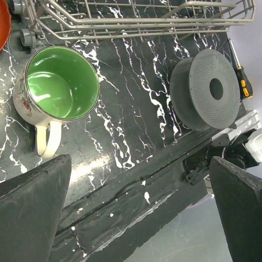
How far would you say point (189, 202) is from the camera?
1.895 feet

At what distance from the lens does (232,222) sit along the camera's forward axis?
4.34 inches

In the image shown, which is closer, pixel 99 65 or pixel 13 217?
pixel 13 217

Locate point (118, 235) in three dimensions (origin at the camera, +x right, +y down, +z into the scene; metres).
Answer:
(-0.024, 0.205, 0.462)

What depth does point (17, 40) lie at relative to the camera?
0.397 metres

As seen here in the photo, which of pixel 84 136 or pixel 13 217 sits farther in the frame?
pixel 84 136

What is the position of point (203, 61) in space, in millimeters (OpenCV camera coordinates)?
(172, -165, 552)

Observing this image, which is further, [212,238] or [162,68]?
[212,238]

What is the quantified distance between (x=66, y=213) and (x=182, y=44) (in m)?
0.492

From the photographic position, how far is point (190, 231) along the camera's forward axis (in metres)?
0.575

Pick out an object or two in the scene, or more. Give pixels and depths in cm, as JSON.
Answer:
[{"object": "green mug", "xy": [62, 84], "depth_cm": 41.6}]

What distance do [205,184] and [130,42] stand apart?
0.402 meters

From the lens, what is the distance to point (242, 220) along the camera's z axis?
0.099 metres

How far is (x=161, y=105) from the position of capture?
0.557 metres

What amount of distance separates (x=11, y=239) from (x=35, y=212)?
0.019 metres

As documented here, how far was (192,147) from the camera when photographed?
1.992 feet

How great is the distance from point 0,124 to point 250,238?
378 millimetres

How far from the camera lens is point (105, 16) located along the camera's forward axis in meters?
0.492
